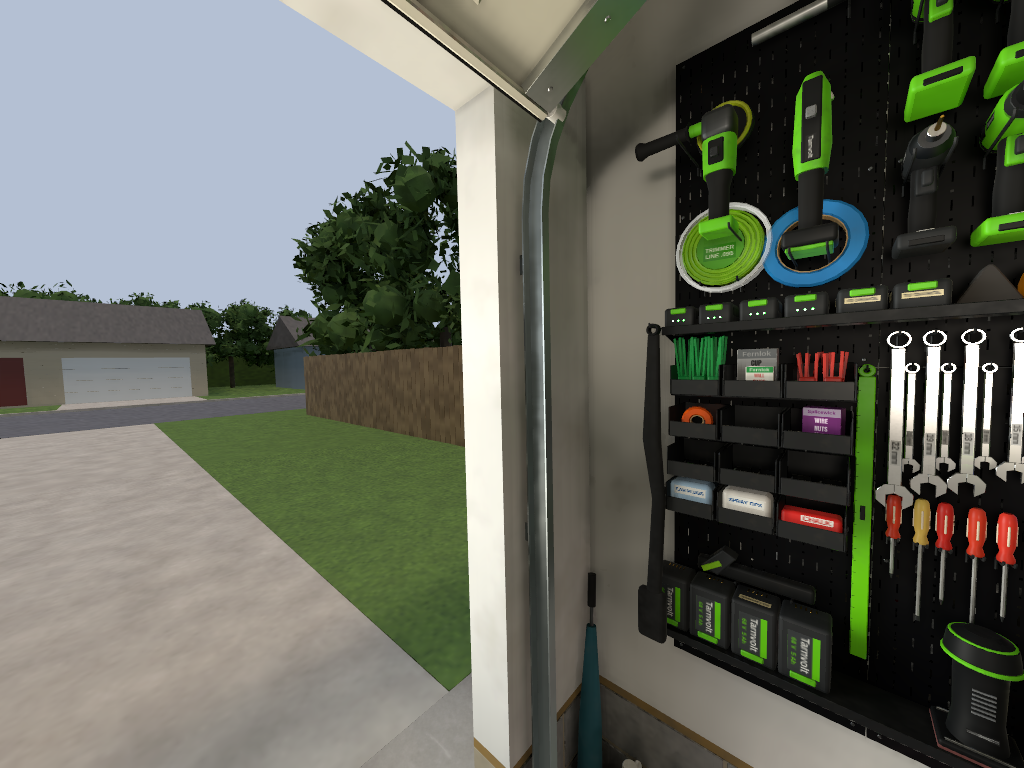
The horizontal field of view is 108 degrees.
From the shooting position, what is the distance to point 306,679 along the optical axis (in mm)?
1756

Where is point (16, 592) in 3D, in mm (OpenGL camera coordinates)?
(-3348, -1409, -2505)

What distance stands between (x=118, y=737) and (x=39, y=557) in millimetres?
2650

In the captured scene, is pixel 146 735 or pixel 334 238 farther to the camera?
pixel 334 238

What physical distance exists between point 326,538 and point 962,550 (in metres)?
3.629

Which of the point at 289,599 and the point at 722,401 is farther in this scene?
the point at 289,599

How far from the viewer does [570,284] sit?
1129mm

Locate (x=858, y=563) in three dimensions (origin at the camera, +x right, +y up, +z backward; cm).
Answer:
(72.0, -37.3, -77.1)

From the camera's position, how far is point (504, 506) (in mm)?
928

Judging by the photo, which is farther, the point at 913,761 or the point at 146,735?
the point at 146,735

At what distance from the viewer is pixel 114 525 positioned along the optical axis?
11.680 ft

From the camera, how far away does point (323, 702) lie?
1634 millimetres

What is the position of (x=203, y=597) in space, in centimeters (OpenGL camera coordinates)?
(-200.1, -138.5, -240.5)

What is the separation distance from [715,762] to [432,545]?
2350mm

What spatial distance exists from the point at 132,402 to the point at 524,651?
937.90 inches

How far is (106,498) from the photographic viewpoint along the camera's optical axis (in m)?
4.323

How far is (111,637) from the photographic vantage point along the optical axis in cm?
206.2

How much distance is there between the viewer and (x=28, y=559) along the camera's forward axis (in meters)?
2.946

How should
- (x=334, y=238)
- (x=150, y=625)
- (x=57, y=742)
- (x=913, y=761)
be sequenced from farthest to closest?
(x=334, y=238) > (x=150, y=625) > (x=57, y=742) > (x=913, y=761)

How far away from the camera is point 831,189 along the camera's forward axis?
2.572 feet

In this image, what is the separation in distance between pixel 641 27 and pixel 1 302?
94.118ft

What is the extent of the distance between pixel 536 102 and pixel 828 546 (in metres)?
1.062

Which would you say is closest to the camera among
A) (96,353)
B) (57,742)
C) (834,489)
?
(834,489)
